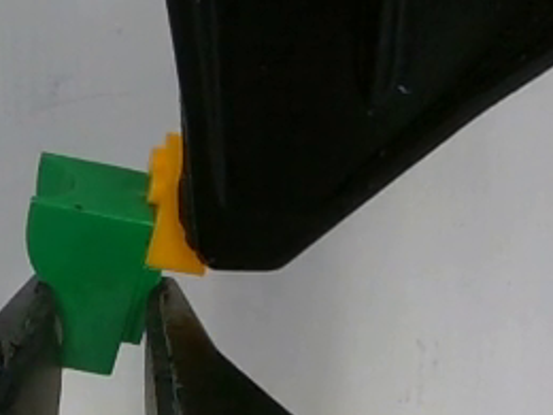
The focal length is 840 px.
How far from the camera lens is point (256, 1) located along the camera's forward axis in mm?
94

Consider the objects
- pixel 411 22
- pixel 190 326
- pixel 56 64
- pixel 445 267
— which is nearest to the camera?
pixel 411 22

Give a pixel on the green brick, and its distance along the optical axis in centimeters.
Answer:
[88,228], 13.0 centimeters

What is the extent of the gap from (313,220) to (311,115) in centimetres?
1.8

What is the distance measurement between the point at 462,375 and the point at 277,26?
11.17 inches

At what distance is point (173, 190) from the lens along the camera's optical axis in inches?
5.16

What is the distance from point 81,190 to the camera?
5.23 inches

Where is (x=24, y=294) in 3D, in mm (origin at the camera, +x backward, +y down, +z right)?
(-127, 14, -39)

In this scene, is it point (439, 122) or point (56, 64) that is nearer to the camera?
point (439, 122)

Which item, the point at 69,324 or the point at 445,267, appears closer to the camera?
the point at 69,324

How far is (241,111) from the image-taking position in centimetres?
10.5

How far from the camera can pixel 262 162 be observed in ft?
0.362

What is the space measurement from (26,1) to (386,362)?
19.6 centimetres

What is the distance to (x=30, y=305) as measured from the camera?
0.122m

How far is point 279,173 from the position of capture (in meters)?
0.112

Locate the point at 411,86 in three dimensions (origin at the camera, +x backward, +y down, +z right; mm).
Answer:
(-103, -14, 16)

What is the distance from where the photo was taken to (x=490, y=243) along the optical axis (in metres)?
0.358

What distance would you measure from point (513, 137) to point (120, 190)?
256 mm
